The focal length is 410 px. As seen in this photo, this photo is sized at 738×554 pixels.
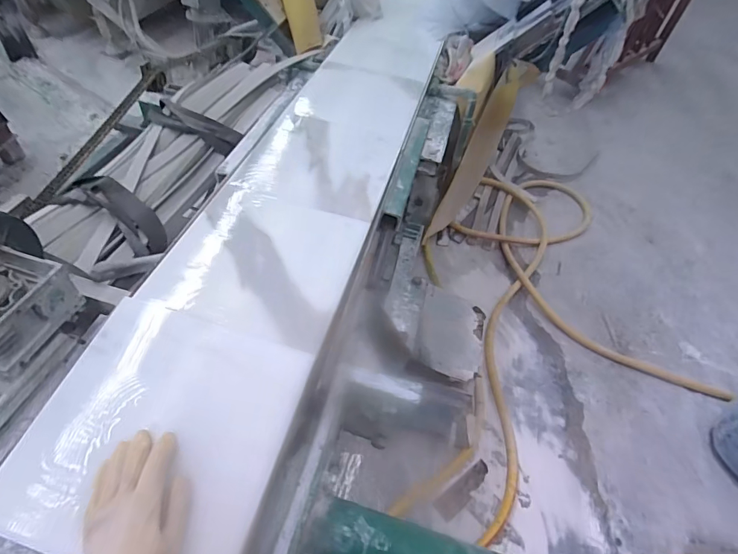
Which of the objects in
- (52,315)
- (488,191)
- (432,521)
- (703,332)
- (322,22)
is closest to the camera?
(52,315)

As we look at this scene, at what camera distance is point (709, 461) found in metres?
1.337

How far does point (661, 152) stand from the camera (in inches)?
91.64

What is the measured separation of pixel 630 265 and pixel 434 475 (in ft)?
4.250

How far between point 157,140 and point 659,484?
68.93 inches

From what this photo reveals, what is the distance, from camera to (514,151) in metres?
2.226

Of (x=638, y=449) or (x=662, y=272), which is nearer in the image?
(x=638, y=449)

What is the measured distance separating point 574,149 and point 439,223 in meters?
1.147

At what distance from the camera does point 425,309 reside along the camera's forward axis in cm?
111.7

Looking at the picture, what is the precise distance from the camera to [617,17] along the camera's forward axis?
109.2 cm

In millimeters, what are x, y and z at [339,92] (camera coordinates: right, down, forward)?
(-78, -486, 1084)

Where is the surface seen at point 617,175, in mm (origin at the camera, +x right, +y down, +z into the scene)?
(1265, -521, 2171)

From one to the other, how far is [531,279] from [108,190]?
1523mm

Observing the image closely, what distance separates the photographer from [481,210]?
194.2cm

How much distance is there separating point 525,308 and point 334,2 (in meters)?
1.271

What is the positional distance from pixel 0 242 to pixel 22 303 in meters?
0.143

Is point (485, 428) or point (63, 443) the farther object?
point (485, 428)

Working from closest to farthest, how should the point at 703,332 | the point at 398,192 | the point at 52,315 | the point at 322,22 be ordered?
the point at 52,315 < the point at 398,192 < the point at 322,22 < the point at 703,332

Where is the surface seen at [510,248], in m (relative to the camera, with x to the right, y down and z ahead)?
(0.611, -0.123, 1.823)

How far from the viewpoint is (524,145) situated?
2281mm

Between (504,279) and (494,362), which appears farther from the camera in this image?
(504,279)

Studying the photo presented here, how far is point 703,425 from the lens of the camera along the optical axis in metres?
1.427

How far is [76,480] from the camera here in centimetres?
51.3
